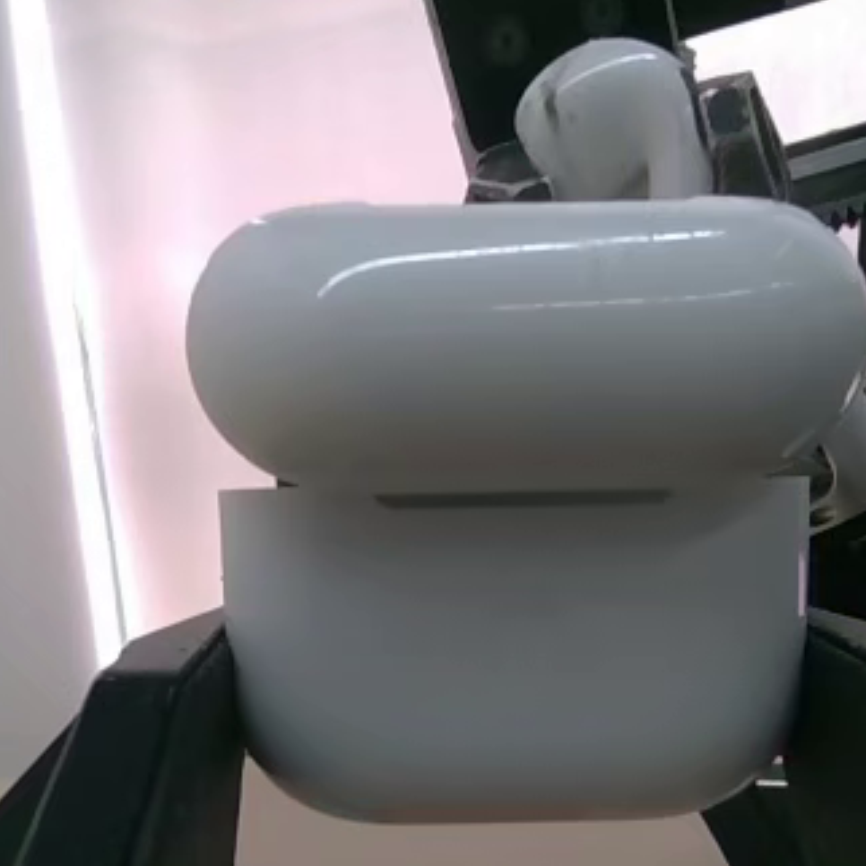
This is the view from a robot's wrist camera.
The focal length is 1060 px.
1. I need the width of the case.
1.9 in
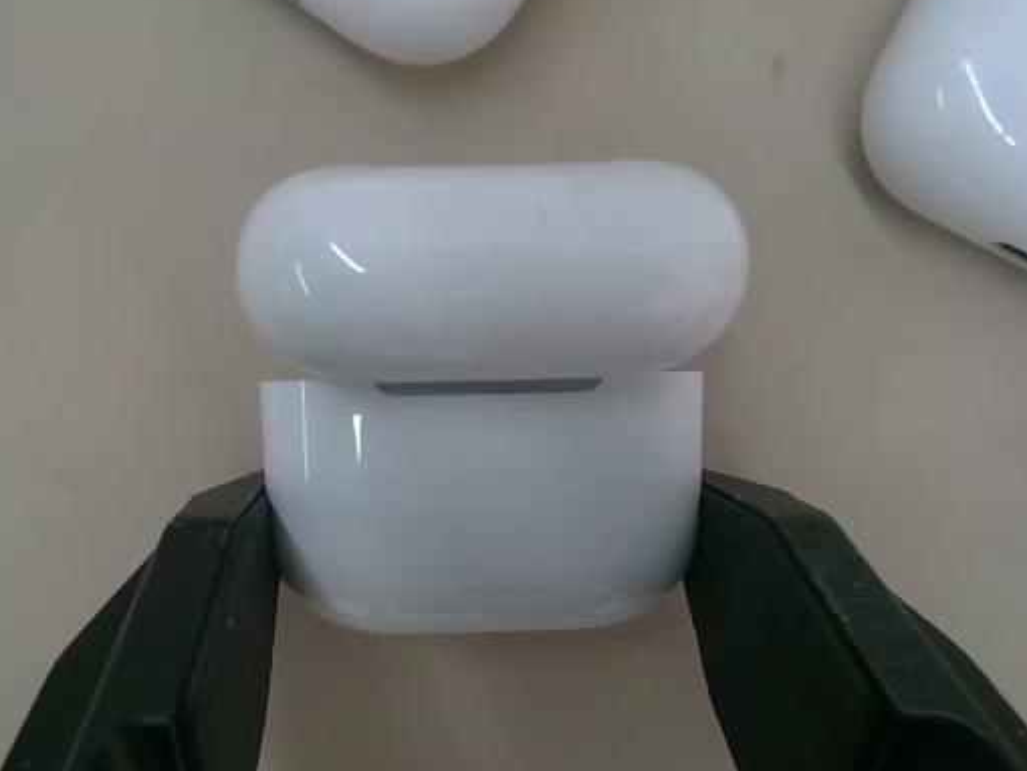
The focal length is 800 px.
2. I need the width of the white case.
1.8 in
